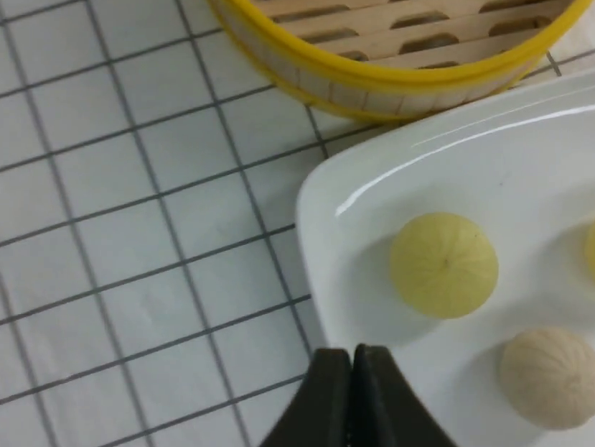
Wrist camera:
- the spot at pixel <326, 135> depth estimate: 0.39 m
- the plate at <313, 246> depth (from camera): 0.37 m
- the spot at pixel <184, 395> depth (from camera): 0.37 m
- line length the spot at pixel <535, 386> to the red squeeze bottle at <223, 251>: not in this picture
